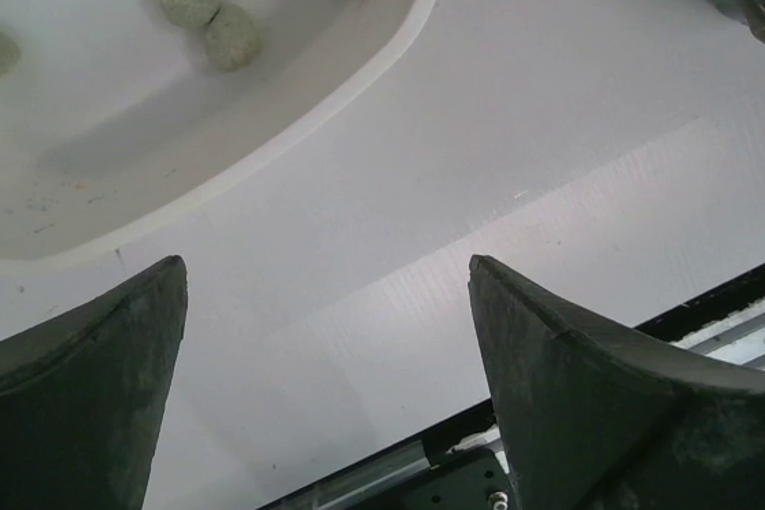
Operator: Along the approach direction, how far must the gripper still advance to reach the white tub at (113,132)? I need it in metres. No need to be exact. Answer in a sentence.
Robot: Along where the gripper points, the separation between its tips and the white tub at (113,132) is 0.14 metres.
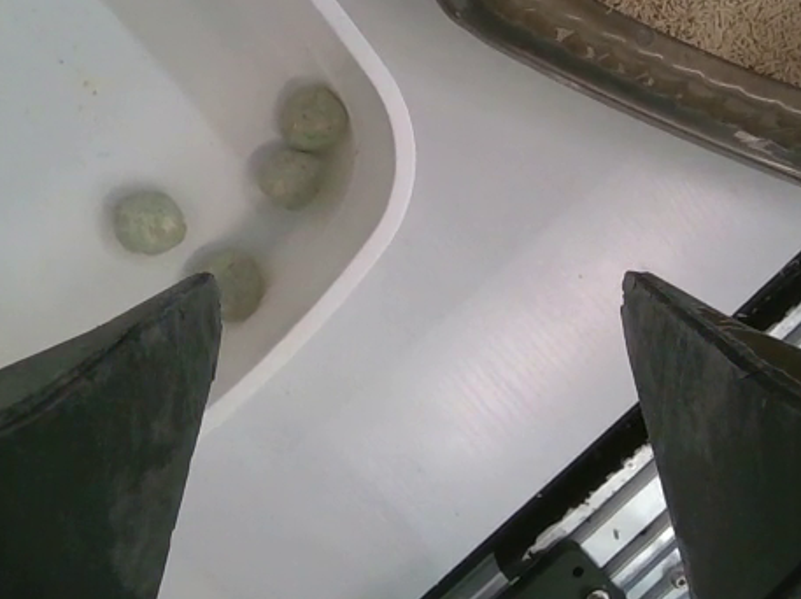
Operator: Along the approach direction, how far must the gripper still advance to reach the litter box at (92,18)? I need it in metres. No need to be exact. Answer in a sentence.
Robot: Along where the gripper points, the separation between its tips and the litter box at (92,18) is 0.20 metres.
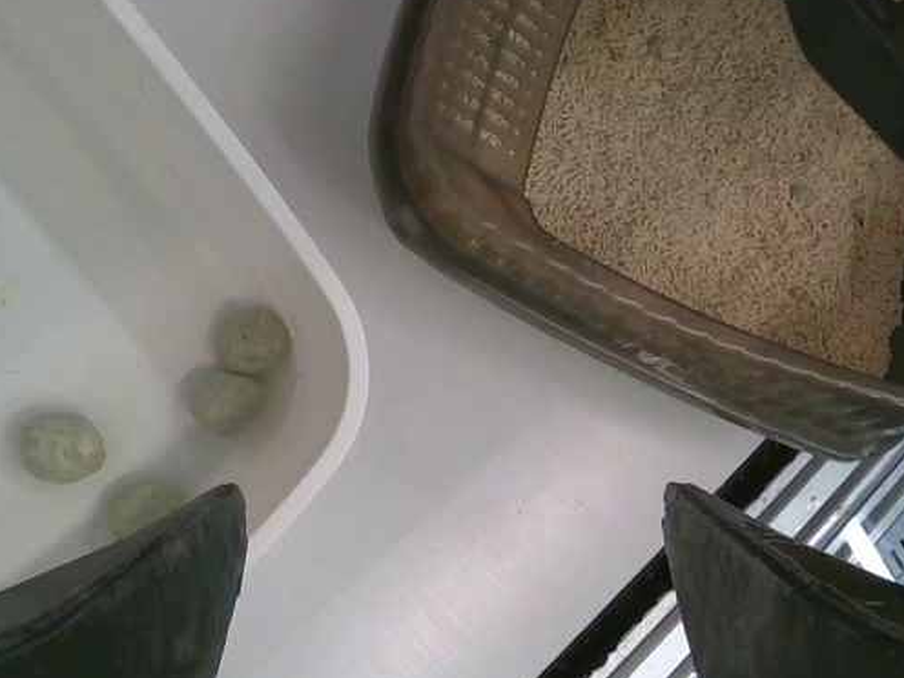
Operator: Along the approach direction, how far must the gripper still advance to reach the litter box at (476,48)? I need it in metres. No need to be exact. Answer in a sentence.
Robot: Along where the gripper points, the separation between its tips and the litter box at (476,48) is 0.24 metres.
